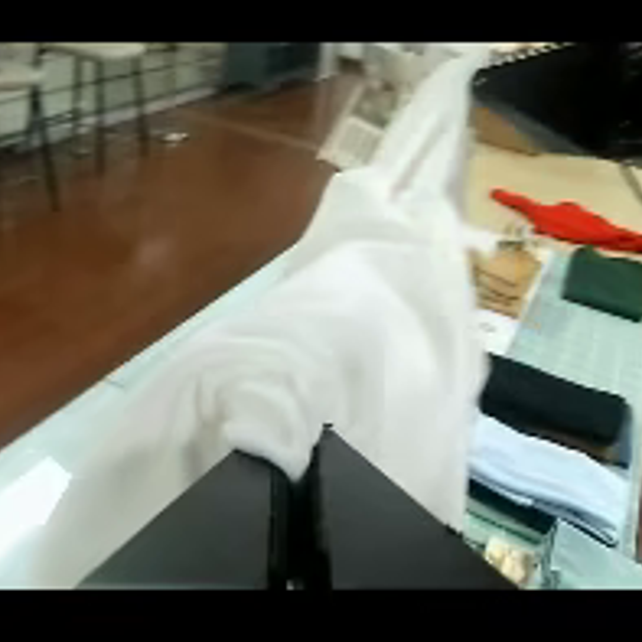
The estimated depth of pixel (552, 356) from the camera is 152.3 cm.
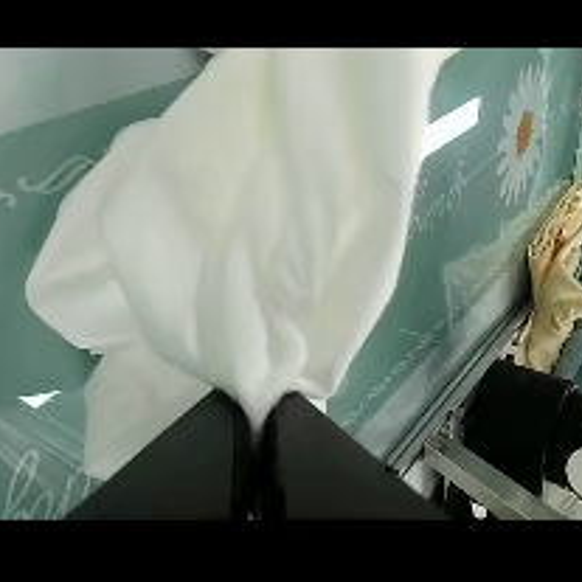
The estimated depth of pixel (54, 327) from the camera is 23.2 cm.
